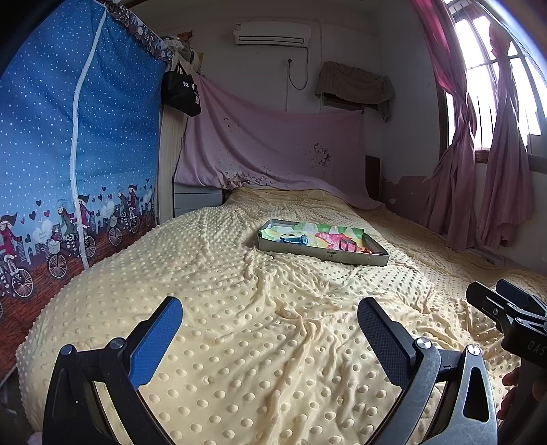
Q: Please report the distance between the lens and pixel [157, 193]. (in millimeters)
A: ~1367mm
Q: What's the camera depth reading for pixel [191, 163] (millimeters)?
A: ~1554mm
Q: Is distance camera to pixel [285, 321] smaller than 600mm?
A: Yep
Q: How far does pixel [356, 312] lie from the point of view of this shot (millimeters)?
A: ~305mm
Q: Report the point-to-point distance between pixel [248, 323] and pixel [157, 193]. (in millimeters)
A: ~1422mm
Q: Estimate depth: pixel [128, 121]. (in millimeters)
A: ~777mm
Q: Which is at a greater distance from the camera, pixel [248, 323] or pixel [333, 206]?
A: Pixel [333, 206]
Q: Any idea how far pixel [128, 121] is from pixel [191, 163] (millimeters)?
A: ~782mm
